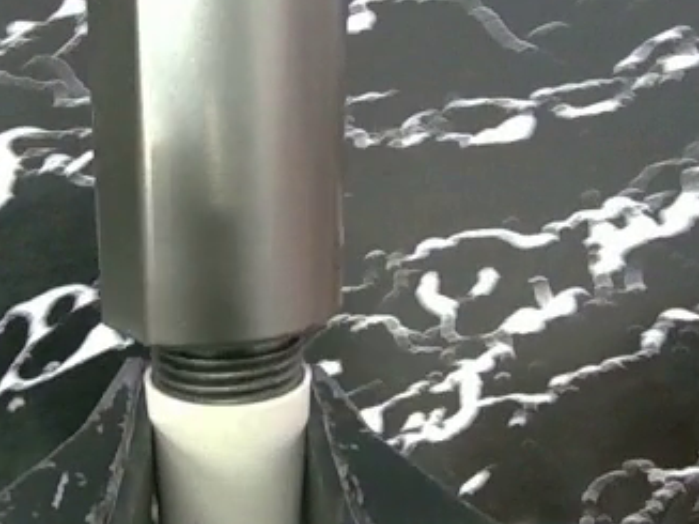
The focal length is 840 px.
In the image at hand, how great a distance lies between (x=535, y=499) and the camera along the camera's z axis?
28.0 cm

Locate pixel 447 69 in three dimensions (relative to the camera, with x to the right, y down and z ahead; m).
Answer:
(0.037, -0.074, 0.328)

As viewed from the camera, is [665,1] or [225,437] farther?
[665,1]

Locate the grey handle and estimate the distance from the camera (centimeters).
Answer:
(219, 28), 9.5 centimeters

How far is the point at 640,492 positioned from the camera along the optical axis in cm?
29.5

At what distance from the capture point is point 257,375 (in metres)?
0.11

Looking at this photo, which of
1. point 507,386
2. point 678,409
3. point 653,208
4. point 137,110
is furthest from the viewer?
point 653,208

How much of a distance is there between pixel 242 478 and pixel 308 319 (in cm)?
2.4

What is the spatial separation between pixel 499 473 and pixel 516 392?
29 mm

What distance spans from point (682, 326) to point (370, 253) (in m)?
0.12

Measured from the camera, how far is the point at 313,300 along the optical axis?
0.360 feet

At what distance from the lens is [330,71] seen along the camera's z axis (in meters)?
0.10

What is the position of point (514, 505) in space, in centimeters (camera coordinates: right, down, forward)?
(5.2, 7.8, 27.6)

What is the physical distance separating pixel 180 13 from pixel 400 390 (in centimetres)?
19.8

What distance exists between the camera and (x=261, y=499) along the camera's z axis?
0.377 ft

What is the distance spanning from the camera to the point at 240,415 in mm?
111

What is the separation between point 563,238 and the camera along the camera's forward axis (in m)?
0.32

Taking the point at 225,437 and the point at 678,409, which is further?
the point at 678,409
